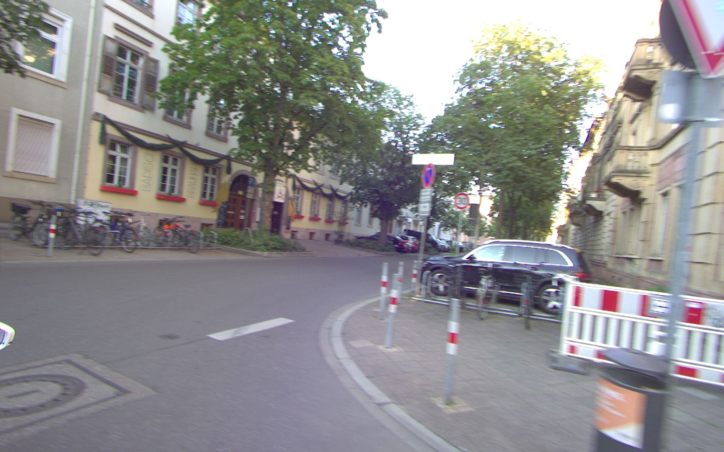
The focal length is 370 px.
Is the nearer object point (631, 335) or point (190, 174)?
point (631, 335)

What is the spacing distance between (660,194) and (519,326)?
873 centimetres

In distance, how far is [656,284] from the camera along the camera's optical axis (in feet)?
30.2

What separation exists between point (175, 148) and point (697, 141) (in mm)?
19820

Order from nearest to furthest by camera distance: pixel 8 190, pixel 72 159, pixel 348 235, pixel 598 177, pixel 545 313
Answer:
pixel 545 313 → pixel 8 190 → pixel 72 159 → pixel 598 177 → pixel 348 235

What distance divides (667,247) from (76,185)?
66.8 ft

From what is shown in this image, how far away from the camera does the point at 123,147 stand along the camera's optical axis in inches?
653

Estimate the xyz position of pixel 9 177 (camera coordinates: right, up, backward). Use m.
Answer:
(-12.11, 1.93, -12.72)

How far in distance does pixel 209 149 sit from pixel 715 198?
20.2 meters

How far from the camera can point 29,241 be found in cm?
1083

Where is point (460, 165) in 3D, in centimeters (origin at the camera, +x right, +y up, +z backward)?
(311, 218, -1197)

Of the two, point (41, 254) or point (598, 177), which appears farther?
point (598, 177)

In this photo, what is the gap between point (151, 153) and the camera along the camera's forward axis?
17.1 metres

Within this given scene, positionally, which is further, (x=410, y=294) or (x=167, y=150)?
(x=167, y=150)

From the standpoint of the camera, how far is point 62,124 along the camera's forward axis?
13.8m

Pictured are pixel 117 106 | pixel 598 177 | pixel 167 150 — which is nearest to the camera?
pixel 117 106

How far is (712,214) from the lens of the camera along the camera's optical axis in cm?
769

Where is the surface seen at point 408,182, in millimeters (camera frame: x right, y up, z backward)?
(3360, 3875, -27656)

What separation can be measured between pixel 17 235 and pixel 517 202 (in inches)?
1179

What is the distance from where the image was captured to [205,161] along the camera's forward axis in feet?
64.4

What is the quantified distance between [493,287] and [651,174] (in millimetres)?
8715

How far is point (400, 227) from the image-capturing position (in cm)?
4877

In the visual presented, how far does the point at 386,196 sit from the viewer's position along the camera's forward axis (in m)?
26.1
